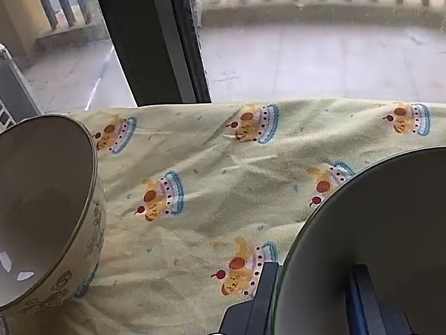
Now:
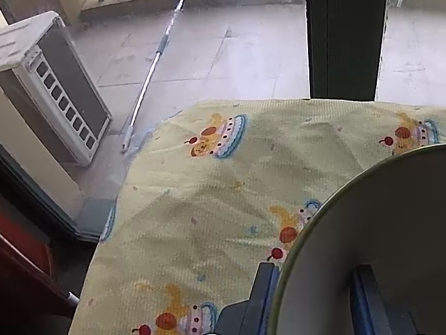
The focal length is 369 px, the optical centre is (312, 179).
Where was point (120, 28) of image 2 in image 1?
[71, 55]
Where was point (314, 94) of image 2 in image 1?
[139, 109]
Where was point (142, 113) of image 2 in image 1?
hidden
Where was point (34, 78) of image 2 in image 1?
out of view
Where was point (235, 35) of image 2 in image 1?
hidden
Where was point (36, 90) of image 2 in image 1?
out of view
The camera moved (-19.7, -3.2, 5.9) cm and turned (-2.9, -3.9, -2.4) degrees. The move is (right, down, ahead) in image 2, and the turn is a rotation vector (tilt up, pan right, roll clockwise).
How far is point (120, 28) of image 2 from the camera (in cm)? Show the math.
Match in image 1: (71, 55)
Lens distortion: too large to triangulate
Depth by eye ~ 163.9 cm
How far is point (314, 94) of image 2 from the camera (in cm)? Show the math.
Match in image 1: (139, 109)
Lens distortion: too large to triangulate
Depth by eye ~ 39.1 cm
